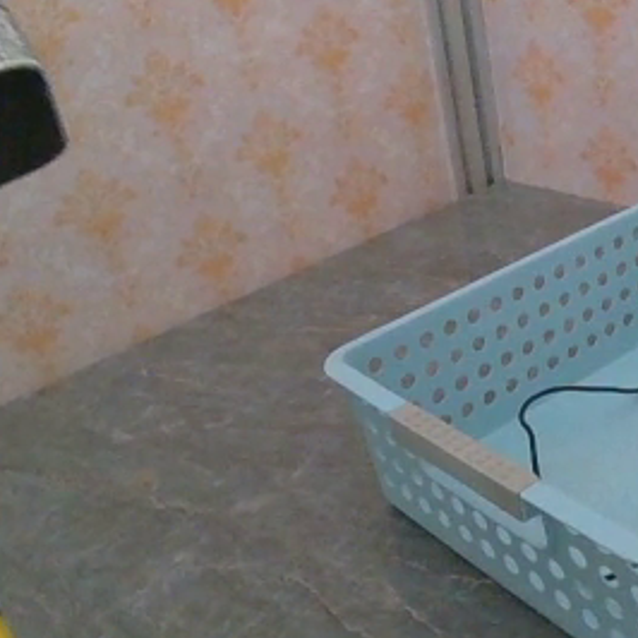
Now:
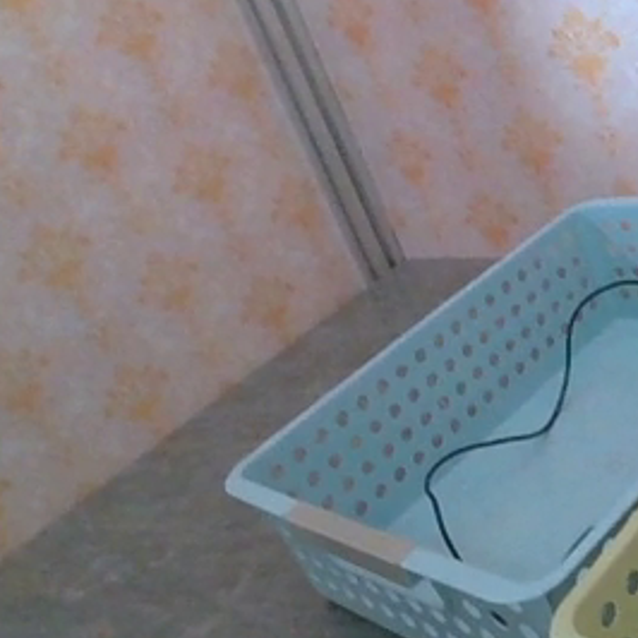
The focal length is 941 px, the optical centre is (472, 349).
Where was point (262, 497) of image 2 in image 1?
[366, 387]
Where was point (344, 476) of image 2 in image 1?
[436, 385]
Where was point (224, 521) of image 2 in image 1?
[288, 400]
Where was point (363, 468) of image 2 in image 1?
[457, 383]
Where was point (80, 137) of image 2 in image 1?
out of view
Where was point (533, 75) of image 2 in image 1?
out of view
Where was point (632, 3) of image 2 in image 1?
out of view
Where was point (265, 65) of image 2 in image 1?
out of view
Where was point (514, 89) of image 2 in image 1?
out of view
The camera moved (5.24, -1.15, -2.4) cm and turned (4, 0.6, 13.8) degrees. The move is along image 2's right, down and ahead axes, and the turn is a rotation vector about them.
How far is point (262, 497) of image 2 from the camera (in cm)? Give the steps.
Match in image 1: (366, 387)
Lens distortion: small
Without the rotation = (366, 387) rotated by (-4, -0.6, -13.8) degrees = (376, 478)
Disparity in x = 376 − 262 = 114 px
Pixels from centre = 376 − 472 = -96 px
Depth = (focal length × move right − pixels from centre × move ahead) ÷ disparity = (941 × 5.24 − (-96) × (-2.4)) ÷ 114 = (4930.84 − 230.4) ÷ 114 = 4700.44 ÷ 114 = 41.2 cm
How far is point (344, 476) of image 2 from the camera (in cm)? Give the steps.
Match in image 1: (436, 385)
Lens distortion: small
Without the rotation = (436, 385) rotated by (-4, -0.6, -13.8) degrees = (444, 459)
Disparity in x = 444 − 344 = 100 px
Pixels from centre = 444 − 472 = -28 px
Depth = (focal length × move right − pixels from centre × move ahead) ÷ disparity = (941 × 5.24 − (-28) × (-2.4)) ÷ 100 = (4930.84 − 67.2) ÷ 100 = 4863.64 ÷ 100 = 48.6 cm
